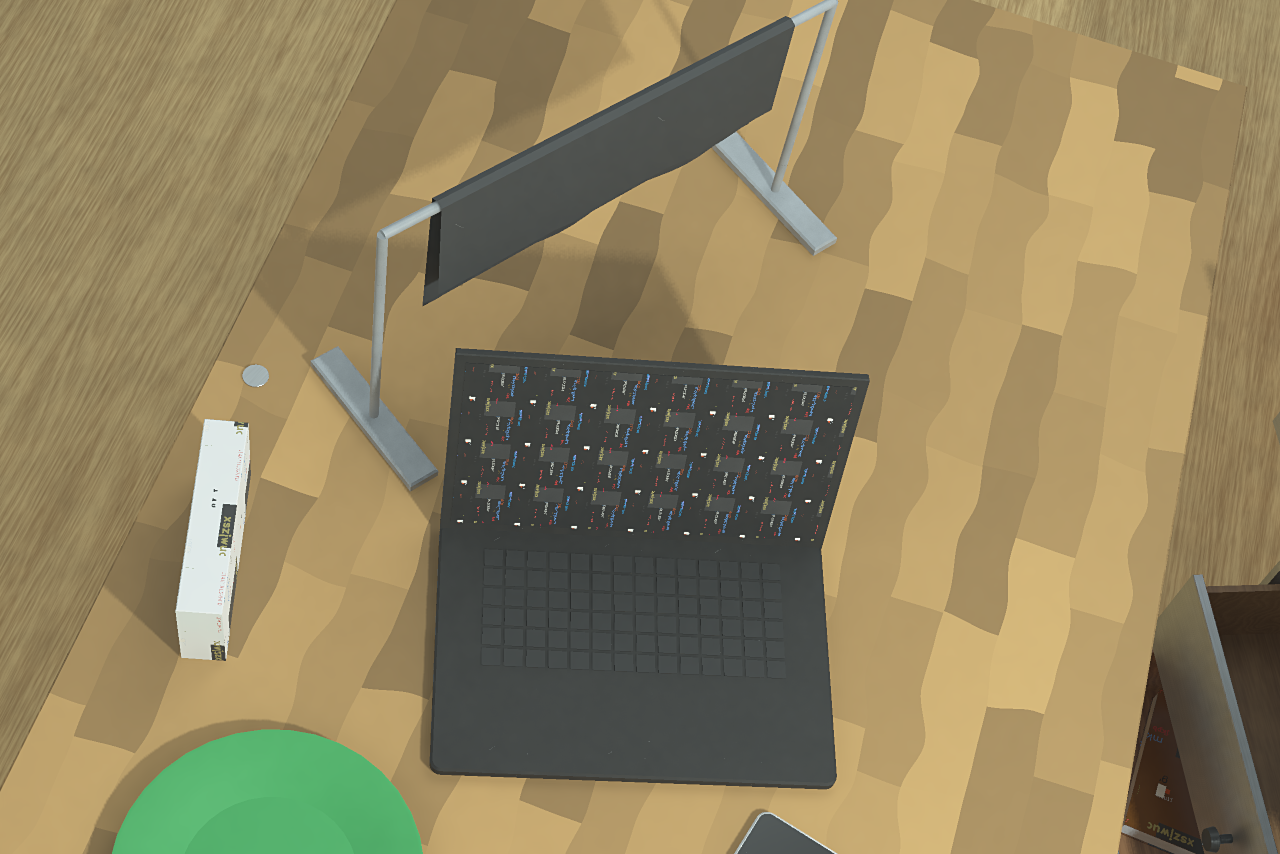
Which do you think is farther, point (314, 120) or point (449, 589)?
point (314, 120)

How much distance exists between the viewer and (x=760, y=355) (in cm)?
195.2

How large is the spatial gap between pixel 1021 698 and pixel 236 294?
4.209 feet

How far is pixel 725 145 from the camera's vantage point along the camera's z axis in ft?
6.78

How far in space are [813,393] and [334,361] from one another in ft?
1.50

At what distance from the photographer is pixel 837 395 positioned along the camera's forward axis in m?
1.70

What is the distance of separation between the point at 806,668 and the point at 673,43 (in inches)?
28.61

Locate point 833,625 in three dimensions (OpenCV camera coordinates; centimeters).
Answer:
(17.2, 17.6, 181.0)

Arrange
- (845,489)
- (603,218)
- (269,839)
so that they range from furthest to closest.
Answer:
(603,218), (845,489), (269,839)

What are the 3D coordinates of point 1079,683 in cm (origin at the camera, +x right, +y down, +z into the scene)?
(39.1, 22.8, 181.3)

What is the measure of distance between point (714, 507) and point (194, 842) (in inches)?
20.52

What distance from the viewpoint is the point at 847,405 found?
170.9 centimetres

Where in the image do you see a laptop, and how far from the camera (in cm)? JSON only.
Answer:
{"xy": [637, 570], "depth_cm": 179.7}

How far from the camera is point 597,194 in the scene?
70.07 inches

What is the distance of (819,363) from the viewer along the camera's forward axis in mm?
1957

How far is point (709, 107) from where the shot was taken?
179.7 centimetres

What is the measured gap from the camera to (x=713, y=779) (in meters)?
1.71

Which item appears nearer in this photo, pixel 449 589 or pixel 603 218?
pixel 449 589
